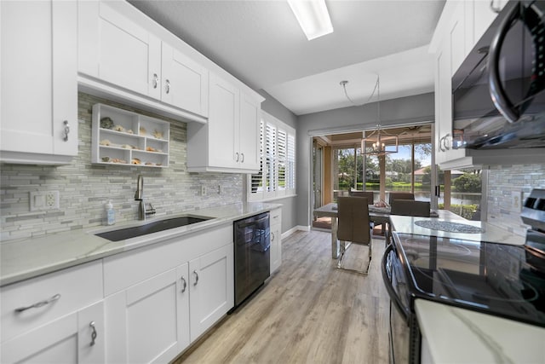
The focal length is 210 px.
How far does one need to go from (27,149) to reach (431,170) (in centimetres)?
500

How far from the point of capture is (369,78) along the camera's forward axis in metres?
3.12

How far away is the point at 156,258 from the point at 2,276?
60 centimetres

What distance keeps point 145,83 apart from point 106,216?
99 centimetres

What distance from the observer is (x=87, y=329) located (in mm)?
962

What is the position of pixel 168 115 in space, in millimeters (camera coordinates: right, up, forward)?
(-931, 593, 1911)

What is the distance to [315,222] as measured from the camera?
5344 mm

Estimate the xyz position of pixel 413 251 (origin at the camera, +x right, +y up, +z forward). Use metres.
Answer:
(0.68, -0.34, 1.03)

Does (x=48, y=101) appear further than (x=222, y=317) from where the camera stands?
No

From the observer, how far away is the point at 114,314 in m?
1.06

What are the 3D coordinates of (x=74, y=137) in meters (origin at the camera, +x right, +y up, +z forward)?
(-1.07, 0.24, 1.16)

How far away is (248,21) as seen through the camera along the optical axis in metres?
1.72

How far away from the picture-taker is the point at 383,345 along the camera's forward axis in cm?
159

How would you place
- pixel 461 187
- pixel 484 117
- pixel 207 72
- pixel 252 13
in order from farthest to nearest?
pixel 461 187
pixel 207 72
pixel 252 13
pixel 484 117

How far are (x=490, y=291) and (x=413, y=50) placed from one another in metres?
2.69

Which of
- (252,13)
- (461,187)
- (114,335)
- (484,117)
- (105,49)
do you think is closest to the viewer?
(484,117)

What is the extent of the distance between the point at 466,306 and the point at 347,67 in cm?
292

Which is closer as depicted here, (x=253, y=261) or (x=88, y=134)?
(x=88, y=134)

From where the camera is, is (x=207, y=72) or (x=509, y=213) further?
(x=207, y=72)

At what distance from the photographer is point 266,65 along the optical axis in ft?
7.77

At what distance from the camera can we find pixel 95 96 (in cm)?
151

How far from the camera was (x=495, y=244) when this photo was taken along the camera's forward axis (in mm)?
1146

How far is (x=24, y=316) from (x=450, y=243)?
1.94 meters
